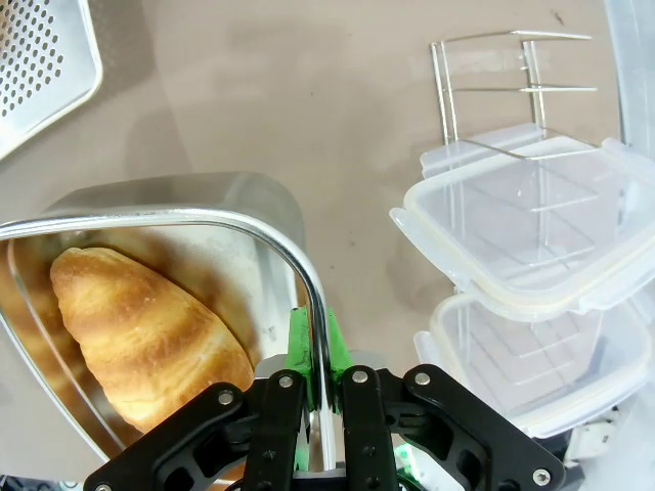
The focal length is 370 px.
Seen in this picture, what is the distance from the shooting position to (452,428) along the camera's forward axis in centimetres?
8.5

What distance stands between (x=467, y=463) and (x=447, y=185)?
24.0cm

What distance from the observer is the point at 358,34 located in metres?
0.245

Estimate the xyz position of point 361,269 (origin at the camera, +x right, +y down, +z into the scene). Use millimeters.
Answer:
(25, 14, 308)

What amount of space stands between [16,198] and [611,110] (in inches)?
23.00

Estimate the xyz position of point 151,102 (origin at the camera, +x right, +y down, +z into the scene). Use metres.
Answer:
(-0.135, -0.113, 0.242)

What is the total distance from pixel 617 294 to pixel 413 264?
0.597 ft

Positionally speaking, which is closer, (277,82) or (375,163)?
(277,82)

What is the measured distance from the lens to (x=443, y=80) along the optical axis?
10.40 inches

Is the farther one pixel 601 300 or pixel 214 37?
pixel 214 37

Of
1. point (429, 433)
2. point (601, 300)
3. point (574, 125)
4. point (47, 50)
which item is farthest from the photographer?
point (574, 125)

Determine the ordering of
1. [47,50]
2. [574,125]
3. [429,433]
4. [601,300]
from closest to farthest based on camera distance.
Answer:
[429,433], [601,300], [47,50], [574,125]

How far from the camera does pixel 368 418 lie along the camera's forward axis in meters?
0.087

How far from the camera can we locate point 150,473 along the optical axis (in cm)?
6.9

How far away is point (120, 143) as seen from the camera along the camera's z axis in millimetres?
248

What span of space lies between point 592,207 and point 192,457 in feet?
1.273

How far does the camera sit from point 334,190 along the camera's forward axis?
283 millimetres

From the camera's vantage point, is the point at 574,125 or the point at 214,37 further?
the point at 574,125

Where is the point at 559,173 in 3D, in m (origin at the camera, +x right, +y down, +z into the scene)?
(0.215, -0.075, 0.301)

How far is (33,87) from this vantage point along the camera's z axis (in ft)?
0.717

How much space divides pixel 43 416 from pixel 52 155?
1.053ft

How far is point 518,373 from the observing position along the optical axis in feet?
1.244

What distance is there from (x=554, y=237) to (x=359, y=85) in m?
0.238
